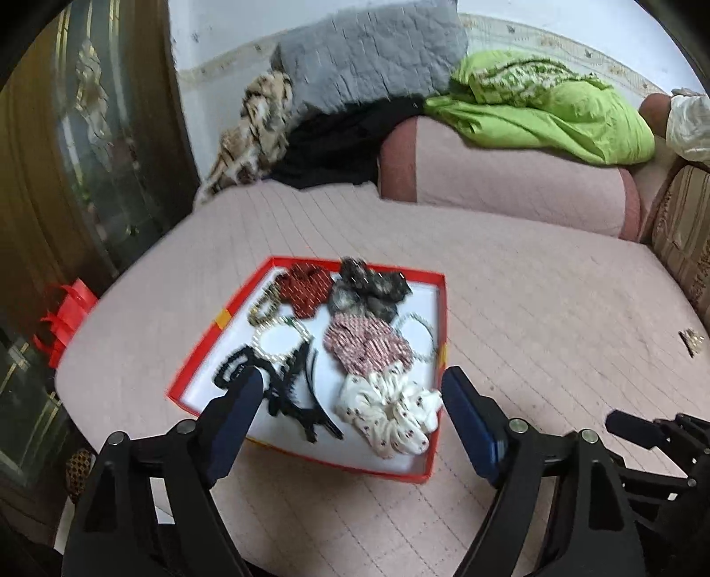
What's the camera depth reading for pixel (189, 286)? I need it in m. From the lens, pixel (189, 286) is about 0.422 metres away.
What's the camera depth reading for pixel (558, 253)? I need it in m. From the lens, pixel (558, 253) is about 0.424 metres away.
What's the camera depth reading for pixel (274, 283)? I need it in m. From the lens, pixel (274, 283) is about 0.350 metres away.
What's the camera depth reading for pixel (527, 138)? I need it in m. From the lens, pixel (527, 138) is about 0.471 metres away.
What's the camera depth reading for pixel (255, 294)? I need it in m. From the lens, pixel (255, 294) is about 0.373 metres away.
What's the camera depth reading for pixel (191, 195)? I need it in m. From the lens, pixel (191, 195) is about 1.001 metres away.
